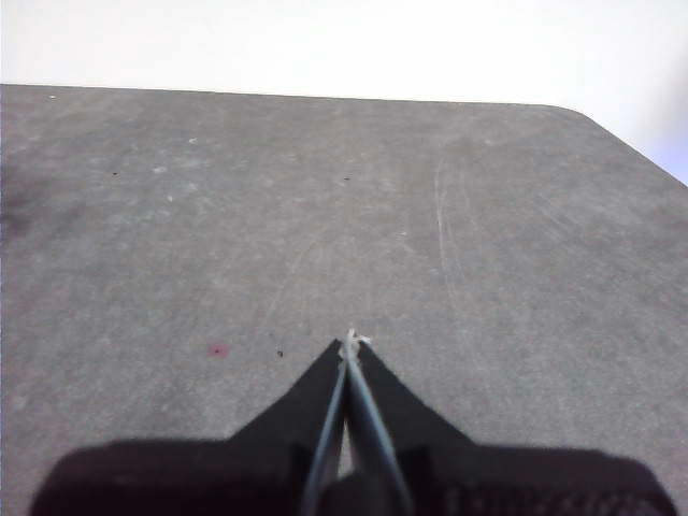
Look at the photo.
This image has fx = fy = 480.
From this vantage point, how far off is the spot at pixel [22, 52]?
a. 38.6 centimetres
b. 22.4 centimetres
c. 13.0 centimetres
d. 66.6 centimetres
d
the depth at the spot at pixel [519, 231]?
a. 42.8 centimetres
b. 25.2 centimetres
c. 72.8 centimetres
a
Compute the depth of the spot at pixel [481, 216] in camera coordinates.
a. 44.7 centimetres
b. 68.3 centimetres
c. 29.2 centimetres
a
